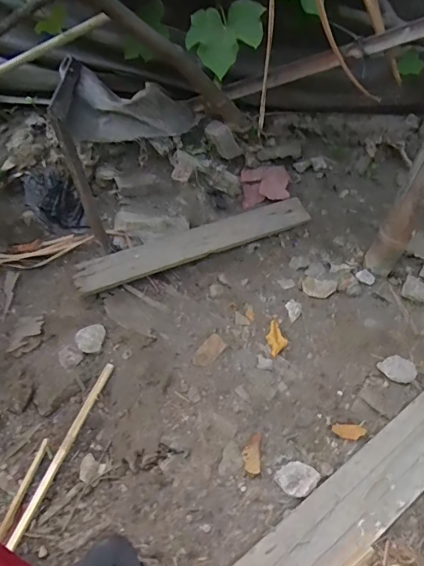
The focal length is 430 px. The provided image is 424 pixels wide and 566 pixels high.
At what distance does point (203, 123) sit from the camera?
1.208 metres

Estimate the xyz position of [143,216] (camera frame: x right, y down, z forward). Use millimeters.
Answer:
(-179, -171, 1116)

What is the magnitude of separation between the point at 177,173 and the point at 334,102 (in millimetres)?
487

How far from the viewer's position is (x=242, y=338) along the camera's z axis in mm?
924

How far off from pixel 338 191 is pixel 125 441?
818 millimetres

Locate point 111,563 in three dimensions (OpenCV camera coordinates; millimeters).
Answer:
(-159, 442, 678)

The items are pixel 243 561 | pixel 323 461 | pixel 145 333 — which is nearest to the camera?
pixel 243 561

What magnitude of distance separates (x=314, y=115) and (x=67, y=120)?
698 mm

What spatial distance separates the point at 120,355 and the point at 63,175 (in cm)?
60.3

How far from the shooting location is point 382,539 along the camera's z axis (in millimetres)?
672

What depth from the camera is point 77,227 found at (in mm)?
1173

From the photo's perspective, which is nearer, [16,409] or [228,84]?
[16,409]

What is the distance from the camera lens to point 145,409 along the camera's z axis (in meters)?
0.847

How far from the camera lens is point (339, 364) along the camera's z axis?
2.890 feet

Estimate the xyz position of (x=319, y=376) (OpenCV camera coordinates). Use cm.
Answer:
(21.6, 18.8, 86.8)

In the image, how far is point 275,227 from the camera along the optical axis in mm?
1087

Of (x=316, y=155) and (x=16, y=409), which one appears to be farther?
(x=316, y=155)

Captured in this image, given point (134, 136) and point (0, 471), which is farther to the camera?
point (134, 136)

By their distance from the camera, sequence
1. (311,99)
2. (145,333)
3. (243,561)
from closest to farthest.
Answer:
(243,561) → (145,333) → (311,99)

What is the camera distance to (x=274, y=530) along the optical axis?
2.301ft

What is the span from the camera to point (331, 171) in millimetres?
1181

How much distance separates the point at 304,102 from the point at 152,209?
532 mm

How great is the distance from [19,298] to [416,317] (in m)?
0.914
